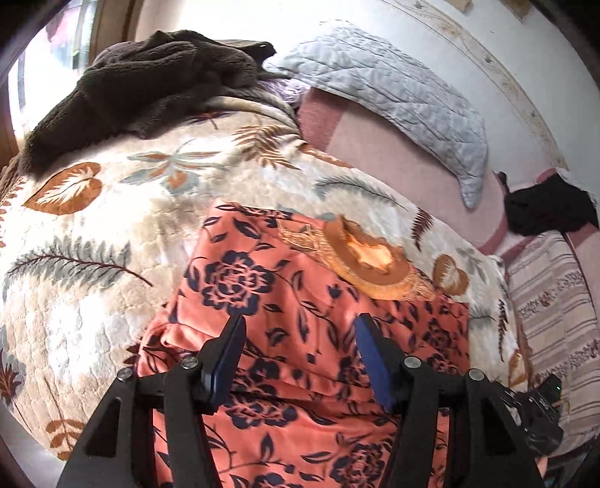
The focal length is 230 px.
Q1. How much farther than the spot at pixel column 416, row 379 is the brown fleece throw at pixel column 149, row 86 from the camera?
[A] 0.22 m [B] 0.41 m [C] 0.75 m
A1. [A]

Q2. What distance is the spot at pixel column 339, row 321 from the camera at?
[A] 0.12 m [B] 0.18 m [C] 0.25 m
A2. [C]

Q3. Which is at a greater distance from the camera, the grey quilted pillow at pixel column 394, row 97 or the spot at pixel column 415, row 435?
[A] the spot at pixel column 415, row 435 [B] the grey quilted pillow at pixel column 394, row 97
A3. [B]

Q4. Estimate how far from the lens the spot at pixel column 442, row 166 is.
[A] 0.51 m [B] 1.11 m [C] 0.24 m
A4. [A]

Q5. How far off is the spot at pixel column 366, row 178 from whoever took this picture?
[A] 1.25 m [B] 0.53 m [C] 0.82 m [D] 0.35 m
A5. [B]

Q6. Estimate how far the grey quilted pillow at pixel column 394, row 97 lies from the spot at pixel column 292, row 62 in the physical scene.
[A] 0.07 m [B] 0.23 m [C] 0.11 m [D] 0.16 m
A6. [B]

